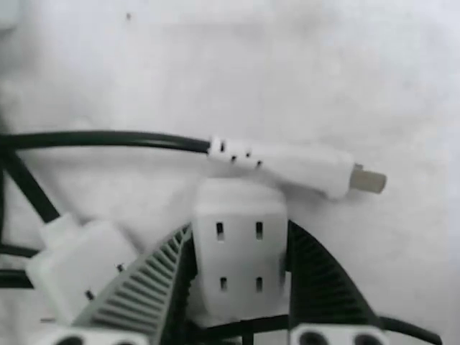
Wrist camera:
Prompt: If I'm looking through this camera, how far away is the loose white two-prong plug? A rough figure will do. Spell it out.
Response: Ten centimetres.

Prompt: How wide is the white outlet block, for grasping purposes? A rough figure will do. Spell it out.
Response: Three centimetres.

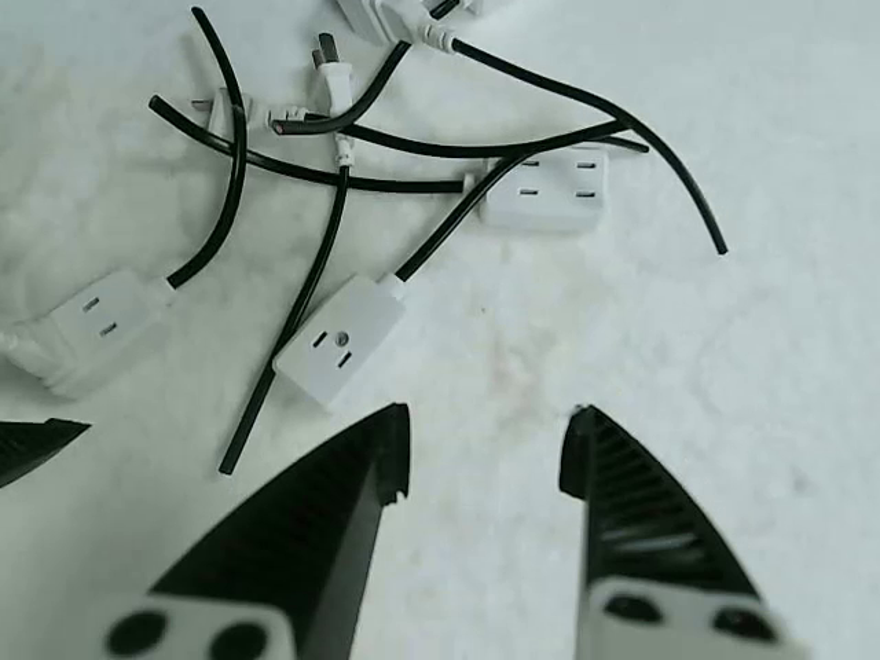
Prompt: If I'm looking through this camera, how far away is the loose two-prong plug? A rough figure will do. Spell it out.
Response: Twenty-five centimetres.

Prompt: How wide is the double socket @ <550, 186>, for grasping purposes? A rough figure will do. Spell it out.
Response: Three centimetres.

